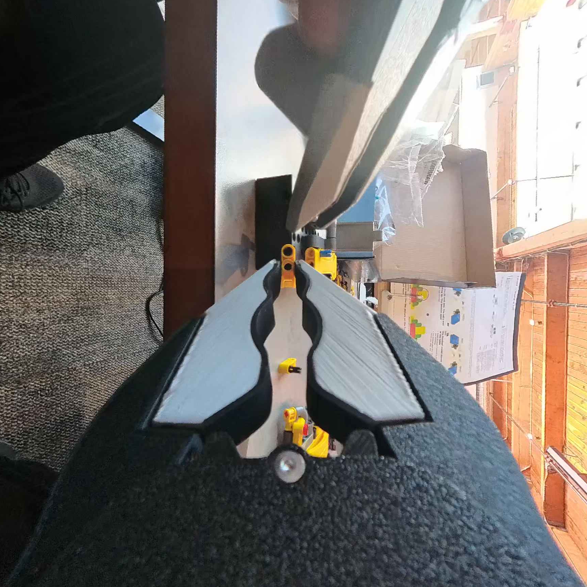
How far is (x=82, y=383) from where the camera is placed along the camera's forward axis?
718mm

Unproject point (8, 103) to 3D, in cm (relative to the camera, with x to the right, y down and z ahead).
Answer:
(-19.7, -13.2, 18.6)

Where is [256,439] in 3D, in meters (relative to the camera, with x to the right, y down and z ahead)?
(-0.024, 0.093, 0.176)

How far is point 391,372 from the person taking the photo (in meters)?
0.076

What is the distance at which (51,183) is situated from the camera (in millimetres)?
591

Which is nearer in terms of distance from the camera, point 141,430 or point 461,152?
point 141,430

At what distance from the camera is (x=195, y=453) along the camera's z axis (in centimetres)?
6.0

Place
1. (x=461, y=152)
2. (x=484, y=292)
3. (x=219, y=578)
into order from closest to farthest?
(x=219, y=578)
(x=461, y=152)
(x=484, y=292)

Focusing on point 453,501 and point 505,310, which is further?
point 505,310

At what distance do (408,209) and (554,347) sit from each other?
5.925 m

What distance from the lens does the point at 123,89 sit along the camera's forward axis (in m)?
0.238

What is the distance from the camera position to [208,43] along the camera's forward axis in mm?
129

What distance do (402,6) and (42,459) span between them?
3.141ft

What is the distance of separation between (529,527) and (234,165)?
164mm

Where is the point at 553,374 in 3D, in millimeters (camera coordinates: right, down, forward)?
(4257, 1317, 4527)

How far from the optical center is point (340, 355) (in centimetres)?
8.1

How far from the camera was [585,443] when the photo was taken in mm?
3902

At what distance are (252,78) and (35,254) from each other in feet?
2.381

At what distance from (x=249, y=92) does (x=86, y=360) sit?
2.715 ft

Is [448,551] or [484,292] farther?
[484,292]

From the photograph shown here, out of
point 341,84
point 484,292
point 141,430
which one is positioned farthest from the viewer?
point 484,292

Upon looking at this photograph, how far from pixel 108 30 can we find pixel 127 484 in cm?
28.1

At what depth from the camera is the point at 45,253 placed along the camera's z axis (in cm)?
63.6
